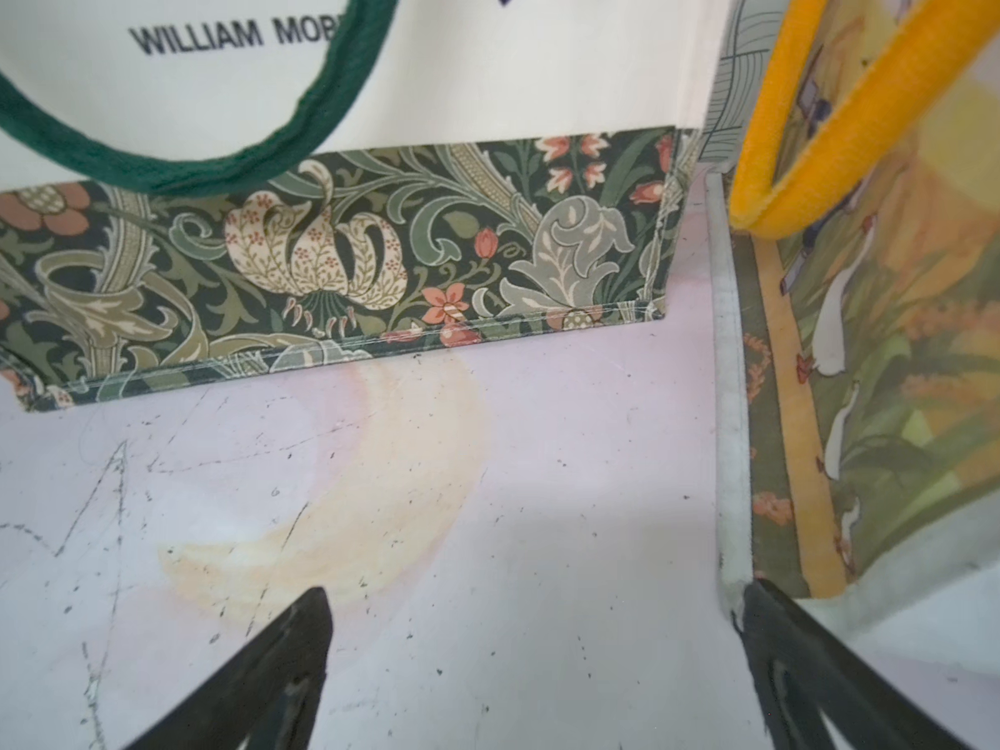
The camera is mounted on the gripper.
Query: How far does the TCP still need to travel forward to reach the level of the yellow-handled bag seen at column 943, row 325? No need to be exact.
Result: about 4 centimetres
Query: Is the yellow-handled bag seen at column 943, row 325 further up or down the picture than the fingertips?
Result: up
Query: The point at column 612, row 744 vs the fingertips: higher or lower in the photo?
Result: lower
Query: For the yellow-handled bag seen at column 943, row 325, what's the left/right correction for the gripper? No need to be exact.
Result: right 11 centimetres
